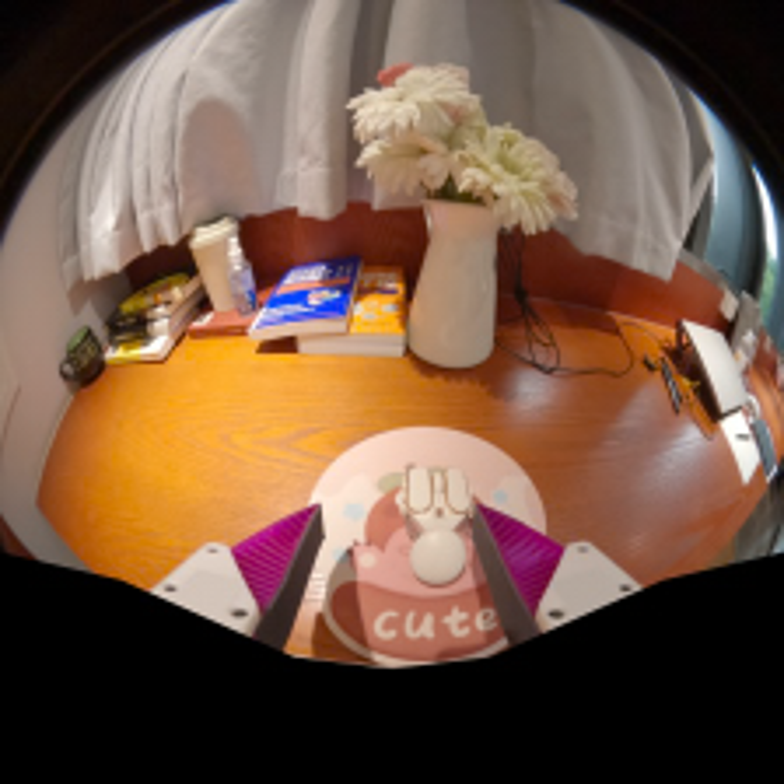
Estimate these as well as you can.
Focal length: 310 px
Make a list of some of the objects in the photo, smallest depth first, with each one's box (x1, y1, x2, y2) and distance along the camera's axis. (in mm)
1. white flower: [455, 126, 578, 234]; 199 mm
2. white round object: [410, 532, 466, 584]; 214 mm
3. white flower: [357, 133, 455, 196]; 230 mm
4. white vase: [410, 200, 497, 368]; 355 mm
5. white paper cup: [189, 217, 238, 312]; 365 mm
6. clear plastic bottle: [228, 234, 256, 315]; 401 mm
7. blue book: [248, 256, 360, 340]; 431 mm
8. orange book: [298, 266, 406, 357]; 449 mm
9. black cable: [494, 231, 637, 378]; 480 mm

